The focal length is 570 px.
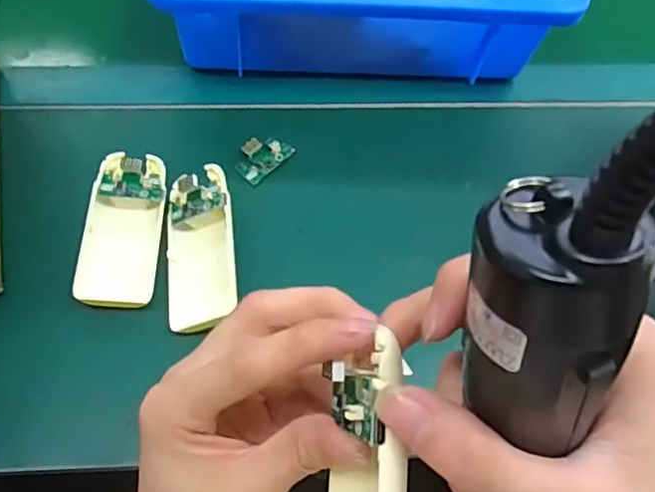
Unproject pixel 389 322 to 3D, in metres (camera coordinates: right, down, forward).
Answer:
(0.020, 0.025, 0.188)

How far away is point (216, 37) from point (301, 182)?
11.6 cm

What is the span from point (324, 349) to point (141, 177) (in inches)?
9.21

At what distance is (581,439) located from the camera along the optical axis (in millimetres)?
167

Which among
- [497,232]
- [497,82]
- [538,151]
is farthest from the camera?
[497,82]

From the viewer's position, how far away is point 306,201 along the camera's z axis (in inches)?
15.42

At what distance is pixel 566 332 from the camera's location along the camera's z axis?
0.433 feet

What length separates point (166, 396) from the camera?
202 mm

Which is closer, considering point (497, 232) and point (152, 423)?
point (497, 232)

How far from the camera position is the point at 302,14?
394mm

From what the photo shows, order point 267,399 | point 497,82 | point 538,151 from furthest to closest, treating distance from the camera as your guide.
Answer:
point 497,82 > point 538,151 > point 267,399

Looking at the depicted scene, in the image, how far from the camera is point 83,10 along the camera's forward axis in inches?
52.47

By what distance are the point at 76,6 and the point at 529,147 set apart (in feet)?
4.100

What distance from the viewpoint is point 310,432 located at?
7.59 inches

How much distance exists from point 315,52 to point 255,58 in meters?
0.044

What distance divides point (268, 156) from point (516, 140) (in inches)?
7.12

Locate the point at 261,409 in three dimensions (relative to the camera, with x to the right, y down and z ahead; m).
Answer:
(-0.028, 0.068, 0.233)

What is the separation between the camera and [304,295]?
8.35 inches

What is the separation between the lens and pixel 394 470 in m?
0.169

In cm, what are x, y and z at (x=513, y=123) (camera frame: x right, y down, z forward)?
(13.7, -9.0, 43.7)

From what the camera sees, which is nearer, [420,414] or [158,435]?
[420,414]

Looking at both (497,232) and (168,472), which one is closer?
(497,232)

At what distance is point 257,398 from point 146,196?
18.1 centimetres
